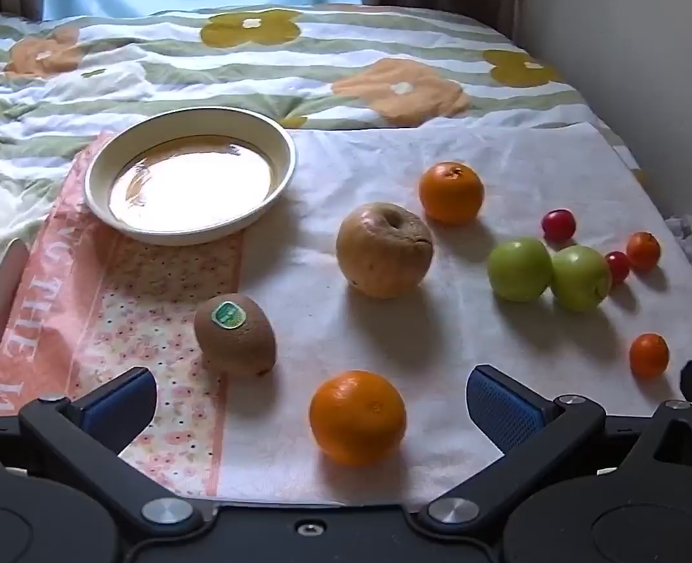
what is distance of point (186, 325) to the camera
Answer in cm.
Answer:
34.2 cm.
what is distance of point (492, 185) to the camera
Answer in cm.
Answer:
48.2 cm.
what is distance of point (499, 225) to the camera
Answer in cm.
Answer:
44.1 cm.
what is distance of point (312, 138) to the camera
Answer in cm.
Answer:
50.9 cm.
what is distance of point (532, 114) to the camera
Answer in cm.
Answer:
92.7 cm.
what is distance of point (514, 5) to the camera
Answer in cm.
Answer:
140.4 cm.
